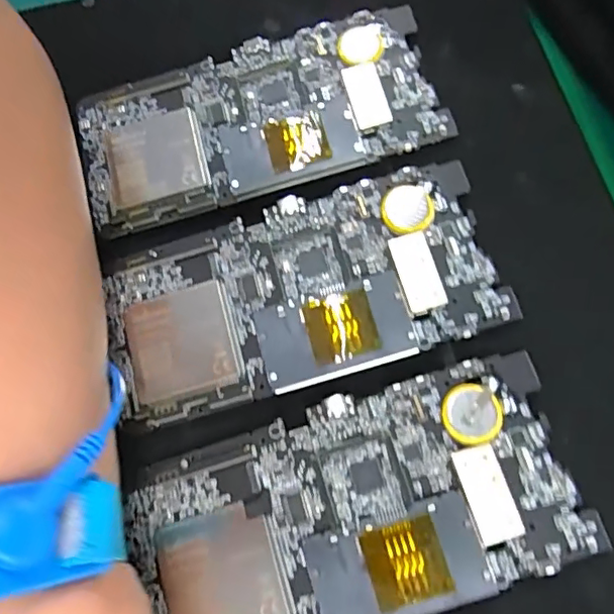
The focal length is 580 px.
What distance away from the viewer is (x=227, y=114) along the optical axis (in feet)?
0.831

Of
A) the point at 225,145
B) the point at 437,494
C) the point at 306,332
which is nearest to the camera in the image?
the point at 437,494

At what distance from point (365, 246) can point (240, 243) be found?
0.051m

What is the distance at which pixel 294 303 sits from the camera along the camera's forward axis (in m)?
0.226

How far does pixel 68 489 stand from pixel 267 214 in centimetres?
12.9

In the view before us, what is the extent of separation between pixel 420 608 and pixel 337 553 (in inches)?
1.22

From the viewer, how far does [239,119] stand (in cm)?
25.1

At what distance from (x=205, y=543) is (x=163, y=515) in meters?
0.020

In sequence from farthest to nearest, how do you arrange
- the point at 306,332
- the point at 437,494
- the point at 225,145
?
the point at 225,145 > the point at 306,332 > the point at 437,494

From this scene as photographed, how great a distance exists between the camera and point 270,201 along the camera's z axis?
0.780ft

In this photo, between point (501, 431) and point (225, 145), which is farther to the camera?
point (225, 145)

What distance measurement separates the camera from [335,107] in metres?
0.246

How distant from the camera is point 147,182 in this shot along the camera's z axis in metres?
0.247

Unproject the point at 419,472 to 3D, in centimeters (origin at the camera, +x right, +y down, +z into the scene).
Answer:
(3.9, 5.8, 20.3)

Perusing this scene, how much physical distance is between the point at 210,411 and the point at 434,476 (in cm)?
8.5

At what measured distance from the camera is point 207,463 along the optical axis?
0.212 m

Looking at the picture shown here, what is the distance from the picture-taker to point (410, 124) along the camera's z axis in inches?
9.50

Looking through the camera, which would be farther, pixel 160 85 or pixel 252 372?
pixel 160 85

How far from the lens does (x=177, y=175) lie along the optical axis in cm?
24.5

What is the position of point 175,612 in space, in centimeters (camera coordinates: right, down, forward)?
(-4.5, 10.3, 19.7)

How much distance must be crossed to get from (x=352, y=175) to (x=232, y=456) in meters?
0.121

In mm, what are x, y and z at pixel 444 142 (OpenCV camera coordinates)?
(57, -68, 240)

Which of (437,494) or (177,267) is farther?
(177,267)
